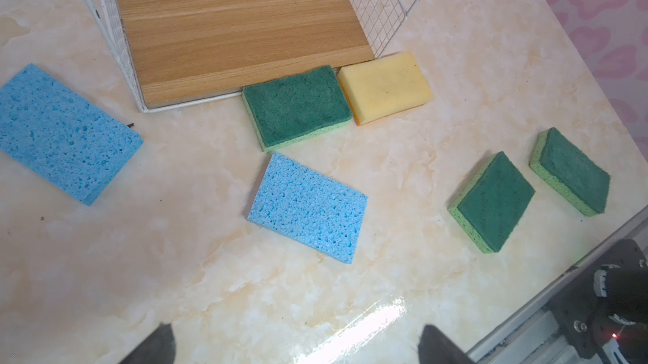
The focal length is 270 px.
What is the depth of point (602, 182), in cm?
40.3
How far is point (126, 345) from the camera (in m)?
0.233
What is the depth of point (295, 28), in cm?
34.9
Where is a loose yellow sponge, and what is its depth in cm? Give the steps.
Position in the image: (386, 86)
Opposite edges: (376, 59), (394, 114)
Span in pixels = √((394 − 376)² + (114 − 59)²) = 58 px
True span ≈ 7.3 cm
Depth = focal length × true span / span in pixels = 270 × 7.3 / 58 = 34.0 cm
